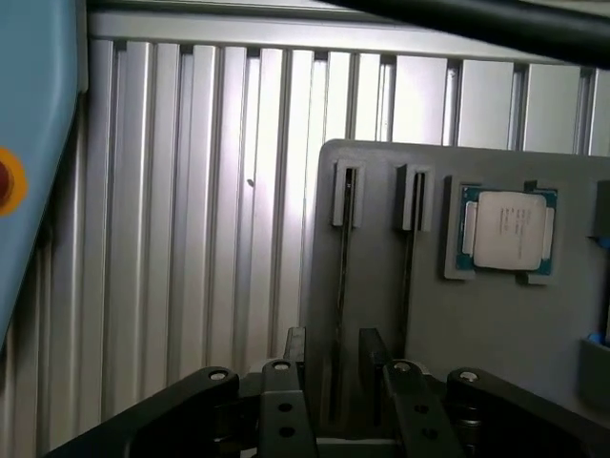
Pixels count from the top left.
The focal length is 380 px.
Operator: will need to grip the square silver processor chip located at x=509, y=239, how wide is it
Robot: I'd say 1.5 inches.
